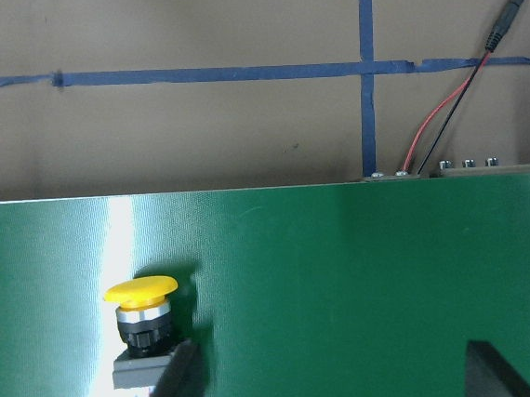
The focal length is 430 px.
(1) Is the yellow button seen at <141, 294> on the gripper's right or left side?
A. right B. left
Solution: B
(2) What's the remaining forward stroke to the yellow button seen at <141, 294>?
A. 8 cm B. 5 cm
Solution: A
